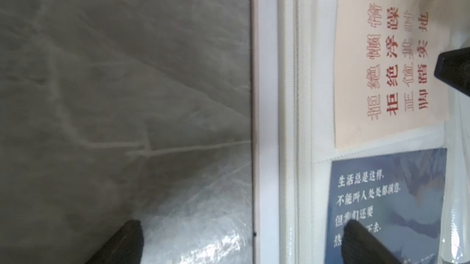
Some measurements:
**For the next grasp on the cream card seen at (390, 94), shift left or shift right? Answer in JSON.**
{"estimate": "right"}

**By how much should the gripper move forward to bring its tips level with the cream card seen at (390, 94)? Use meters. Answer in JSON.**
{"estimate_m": 0.085}

